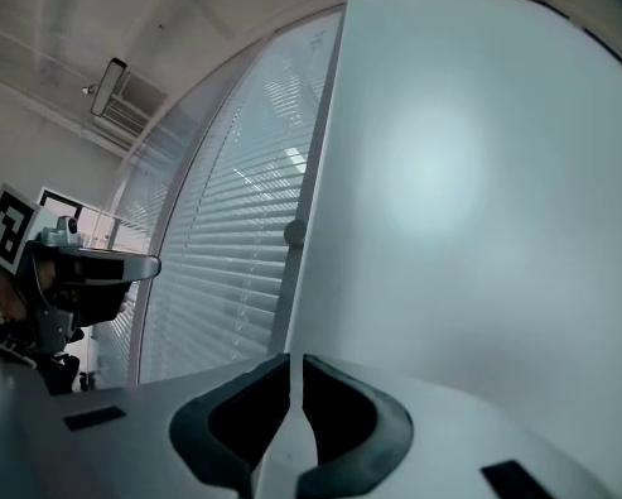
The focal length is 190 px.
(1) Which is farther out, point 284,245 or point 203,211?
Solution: point 203,211
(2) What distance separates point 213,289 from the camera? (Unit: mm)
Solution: The depth is 284 mm.
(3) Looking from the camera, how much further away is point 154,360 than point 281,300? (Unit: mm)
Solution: 105 mm, approximately.
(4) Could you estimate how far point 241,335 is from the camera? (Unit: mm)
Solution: 234 mm or so.
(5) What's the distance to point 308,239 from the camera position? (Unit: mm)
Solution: The depth is 213 mm.
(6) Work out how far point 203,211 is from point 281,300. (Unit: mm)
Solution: Close to 285 mm.
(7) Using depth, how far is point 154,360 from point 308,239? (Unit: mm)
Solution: Around 453 mm.
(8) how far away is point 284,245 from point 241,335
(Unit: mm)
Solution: Just about 136 mm.
